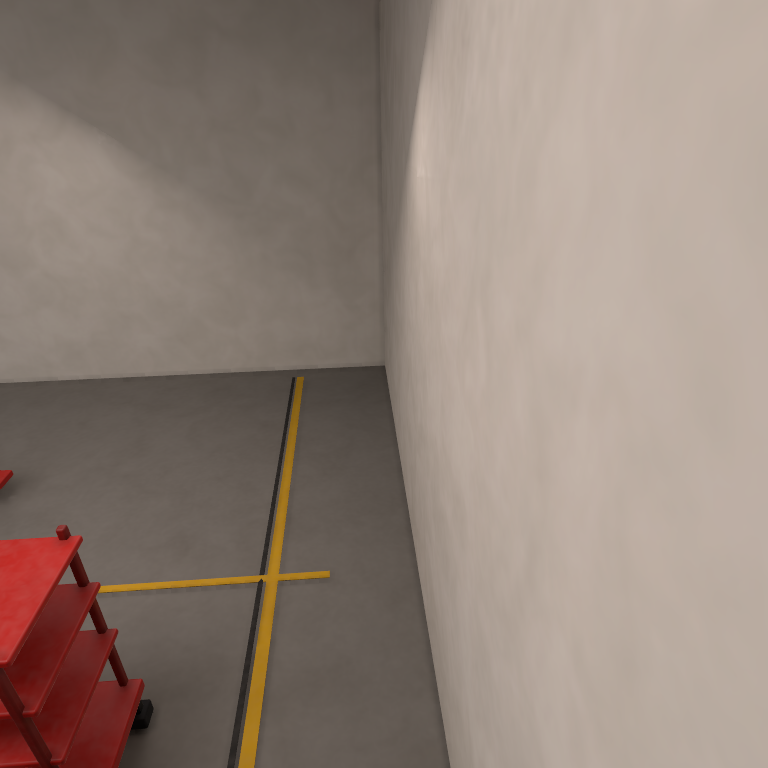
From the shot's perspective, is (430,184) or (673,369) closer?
(673,369)

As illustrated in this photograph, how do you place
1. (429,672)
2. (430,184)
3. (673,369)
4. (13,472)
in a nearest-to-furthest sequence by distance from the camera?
(673,369)
(430,184)
(429,672)
(13,472)

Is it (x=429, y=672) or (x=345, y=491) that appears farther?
(x=345, y=491)

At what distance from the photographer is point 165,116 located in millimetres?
4576

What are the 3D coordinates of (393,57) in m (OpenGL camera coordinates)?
(0.060, 2.047, -3.374)

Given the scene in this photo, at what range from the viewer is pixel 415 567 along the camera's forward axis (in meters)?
3.37

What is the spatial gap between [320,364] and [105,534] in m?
2.74

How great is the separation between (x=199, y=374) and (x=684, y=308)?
5661mm

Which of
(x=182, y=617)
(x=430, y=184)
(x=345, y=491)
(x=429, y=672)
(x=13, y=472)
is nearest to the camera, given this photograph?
(x=430, y=184)

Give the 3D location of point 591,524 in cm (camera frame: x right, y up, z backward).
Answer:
(30.9, -20.9, -80.2)

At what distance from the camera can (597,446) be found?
76.9 centimetres

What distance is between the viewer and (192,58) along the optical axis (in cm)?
439.2

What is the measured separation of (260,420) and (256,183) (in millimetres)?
2152

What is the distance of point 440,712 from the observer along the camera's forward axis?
2.59m

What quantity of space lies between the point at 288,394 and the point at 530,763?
440.4 cm

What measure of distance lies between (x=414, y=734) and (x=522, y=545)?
186.6cm

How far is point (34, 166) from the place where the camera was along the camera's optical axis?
15.378 feet

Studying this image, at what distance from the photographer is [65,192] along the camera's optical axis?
189.14 inches

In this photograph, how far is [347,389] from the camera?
5.40 m

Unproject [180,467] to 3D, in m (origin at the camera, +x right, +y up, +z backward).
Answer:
(-1.631, -0.669, -4.314)

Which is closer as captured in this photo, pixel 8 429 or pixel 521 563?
pixel 521 563

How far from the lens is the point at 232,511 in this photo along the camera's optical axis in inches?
151.60

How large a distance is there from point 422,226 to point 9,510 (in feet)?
11.88
